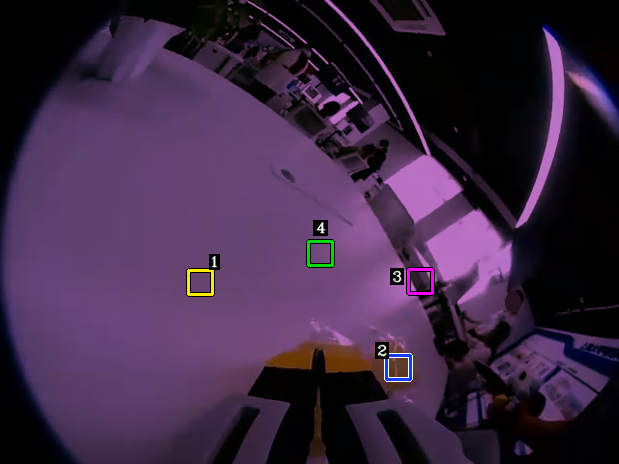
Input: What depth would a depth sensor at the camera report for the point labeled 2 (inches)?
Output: 9.1
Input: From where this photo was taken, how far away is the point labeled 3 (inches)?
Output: 79.3
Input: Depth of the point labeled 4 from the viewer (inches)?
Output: 13.0
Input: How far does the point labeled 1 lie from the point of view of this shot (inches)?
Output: 5.7
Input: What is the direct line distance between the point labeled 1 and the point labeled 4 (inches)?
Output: 8.3
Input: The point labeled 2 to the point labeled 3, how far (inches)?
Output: 80.4
